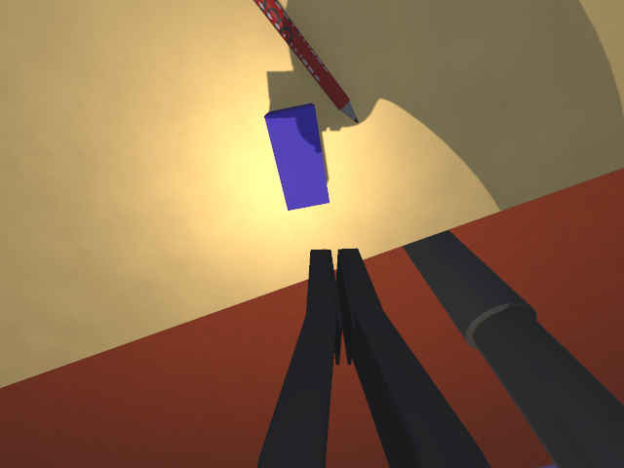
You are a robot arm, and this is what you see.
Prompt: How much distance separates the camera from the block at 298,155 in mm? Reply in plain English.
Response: 187 mm or so.

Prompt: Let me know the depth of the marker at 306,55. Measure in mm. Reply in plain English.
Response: Somewhere near 176 mm.

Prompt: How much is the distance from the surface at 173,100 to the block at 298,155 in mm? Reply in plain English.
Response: 108 mm

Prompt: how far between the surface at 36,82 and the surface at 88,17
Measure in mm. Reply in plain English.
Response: I get 64 mm.

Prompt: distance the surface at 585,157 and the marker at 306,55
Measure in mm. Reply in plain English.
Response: Estimated: 272 mm.

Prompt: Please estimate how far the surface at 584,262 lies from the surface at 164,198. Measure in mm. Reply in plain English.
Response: About 1976 mm, straight-line.

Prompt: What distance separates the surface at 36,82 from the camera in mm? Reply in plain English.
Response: That's 184 mm.

